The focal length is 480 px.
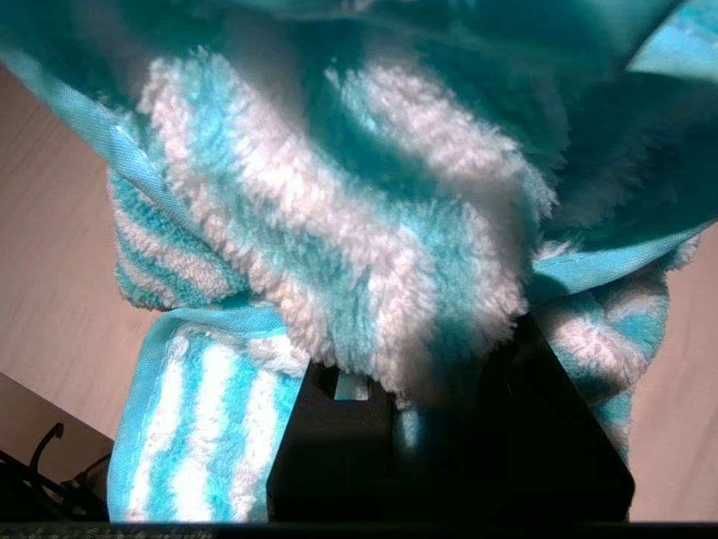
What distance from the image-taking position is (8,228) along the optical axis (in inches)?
13.43

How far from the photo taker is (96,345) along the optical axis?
11.82 inches

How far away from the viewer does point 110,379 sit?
29.1cm

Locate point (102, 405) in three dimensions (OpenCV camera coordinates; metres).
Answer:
(-0.149, 0.079, 0.287)

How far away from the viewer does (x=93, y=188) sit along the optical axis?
1.095ft

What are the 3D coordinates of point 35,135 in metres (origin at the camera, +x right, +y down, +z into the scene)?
(-0.234, -0.097, 0.359)

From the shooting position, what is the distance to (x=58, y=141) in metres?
0.352

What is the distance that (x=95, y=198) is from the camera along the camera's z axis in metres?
0.331

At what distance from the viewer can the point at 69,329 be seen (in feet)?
1.009

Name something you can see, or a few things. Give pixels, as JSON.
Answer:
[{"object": "cloth", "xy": [366, 224]}]

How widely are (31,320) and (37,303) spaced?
0.011 m

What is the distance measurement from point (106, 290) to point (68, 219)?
0.064m

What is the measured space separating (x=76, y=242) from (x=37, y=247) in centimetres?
3.1

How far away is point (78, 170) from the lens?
1.118 ft
